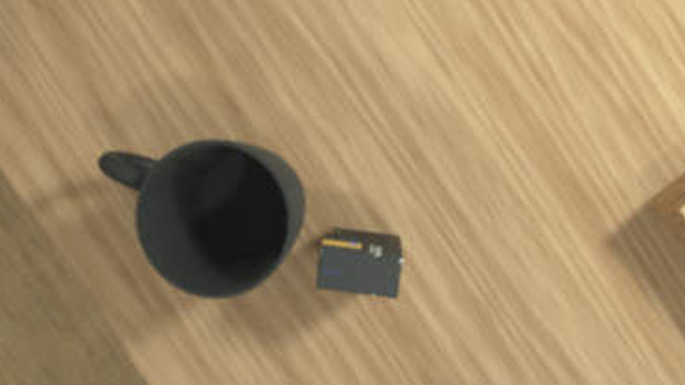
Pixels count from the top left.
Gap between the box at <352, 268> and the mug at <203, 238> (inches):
0.5
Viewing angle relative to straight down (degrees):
6
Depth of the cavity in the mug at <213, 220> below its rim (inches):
2.9
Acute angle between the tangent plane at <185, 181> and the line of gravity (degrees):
4
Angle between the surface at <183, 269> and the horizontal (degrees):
89
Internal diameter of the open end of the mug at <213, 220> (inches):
2.7
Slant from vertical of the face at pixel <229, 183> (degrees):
90
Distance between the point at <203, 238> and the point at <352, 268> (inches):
4.0
